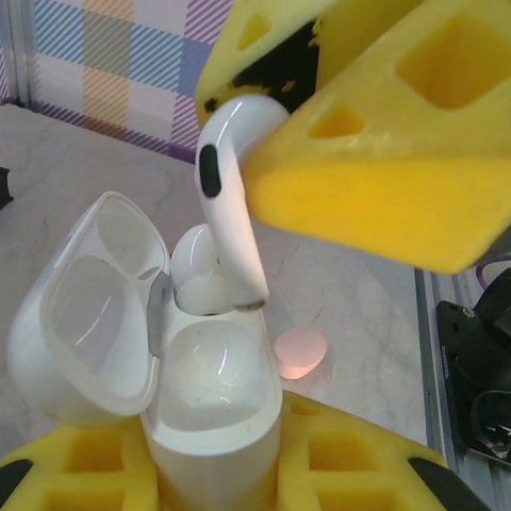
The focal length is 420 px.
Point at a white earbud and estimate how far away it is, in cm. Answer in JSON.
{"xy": [246, 119], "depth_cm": 6.0}
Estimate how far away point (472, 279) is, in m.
0.58
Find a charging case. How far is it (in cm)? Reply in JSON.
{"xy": [106, 350], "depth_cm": 5.7}
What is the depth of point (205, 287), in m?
0.08
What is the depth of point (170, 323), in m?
0.07
